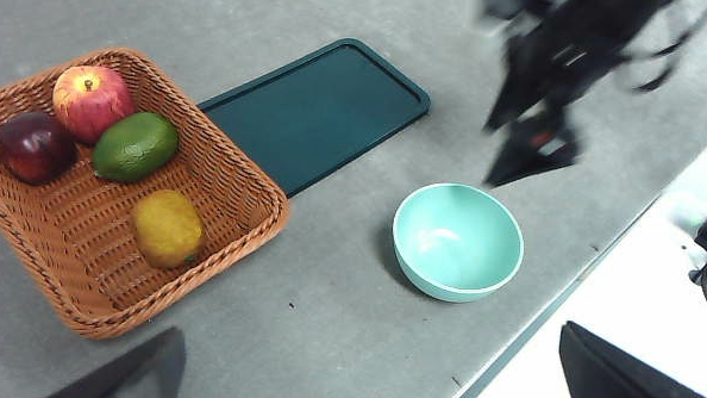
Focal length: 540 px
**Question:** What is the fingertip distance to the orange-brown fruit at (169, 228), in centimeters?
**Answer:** Around 38 cm, I'd say.

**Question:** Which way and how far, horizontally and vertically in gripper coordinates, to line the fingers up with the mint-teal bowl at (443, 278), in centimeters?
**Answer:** The sideways and vertical offset from the gripper's axis to the mint-teal bowl at (443, 278) is 7 cm right and 18 cm down.

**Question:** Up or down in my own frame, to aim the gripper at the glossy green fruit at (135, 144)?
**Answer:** In the gripper frame, pointing straight at the glossy green fruit at (135, 144) requires the gripper to move down.

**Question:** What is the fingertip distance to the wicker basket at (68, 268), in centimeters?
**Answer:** Around 42 cm, I'd say.

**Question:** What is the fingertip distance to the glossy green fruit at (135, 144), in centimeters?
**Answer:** Around 45 cm, I'd say.

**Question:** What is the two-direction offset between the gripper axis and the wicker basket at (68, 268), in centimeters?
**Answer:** The in-plane displacement from the gripper axis to the wicker basket at (68, 268) amounts to 26 cm left and 14 cm down.

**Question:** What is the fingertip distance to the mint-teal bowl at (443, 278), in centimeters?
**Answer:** Around 41 cm, I'd say.

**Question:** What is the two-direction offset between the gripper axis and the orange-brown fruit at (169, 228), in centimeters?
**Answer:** The gripper should go 17 cm left and 10 cm down.

